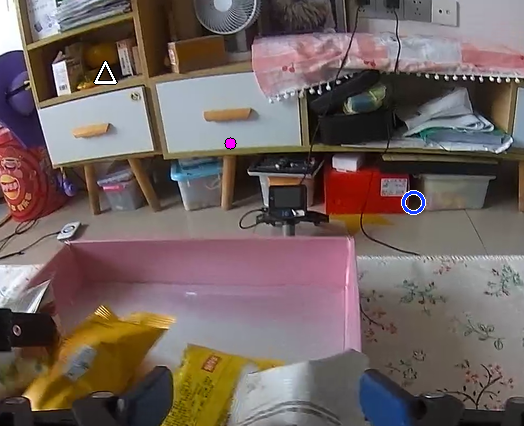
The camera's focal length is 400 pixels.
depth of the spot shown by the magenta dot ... 1026 mm.
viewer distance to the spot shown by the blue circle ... 1058 mm.
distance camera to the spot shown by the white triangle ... 1106 mm.
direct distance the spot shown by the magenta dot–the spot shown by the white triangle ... 472 mm.
